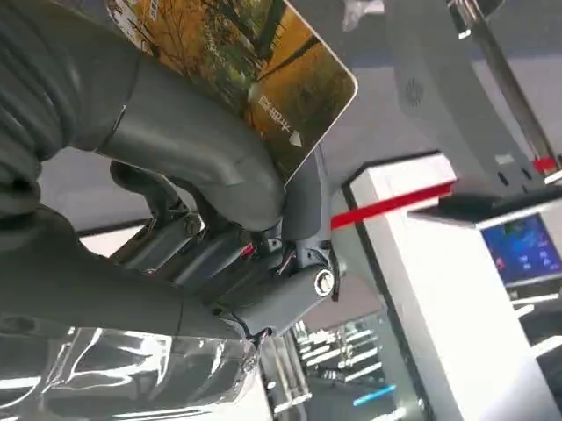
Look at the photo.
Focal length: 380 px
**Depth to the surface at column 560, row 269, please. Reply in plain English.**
The camera is separated from the surface at column 560, row 269 by 6.12 metres.

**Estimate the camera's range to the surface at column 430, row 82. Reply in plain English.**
The range from the camera to the surface at column 430, row 82 is 1.24 metres.

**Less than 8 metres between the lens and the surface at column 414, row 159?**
yes

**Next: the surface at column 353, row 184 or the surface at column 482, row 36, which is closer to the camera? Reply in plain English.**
Checking the surface at column 353, row 184 against the surface at column 482, row 36, the one with less depth is the surface at column 482, row 36.

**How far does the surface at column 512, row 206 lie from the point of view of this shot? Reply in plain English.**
The surface at column 512, row 206 lies at roughly 1.05 metres from the camera.

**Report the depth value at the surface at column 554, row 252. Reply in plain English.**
In this image, the depth of the surface at column 554, row 252 is roughly 6.16 metres.

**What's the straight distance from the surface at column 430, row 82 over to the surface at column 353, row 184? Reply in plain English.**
The straight-line distance between the surface at column 430, row 82 and the surface at column 353, row 184 is 2.55 metres.

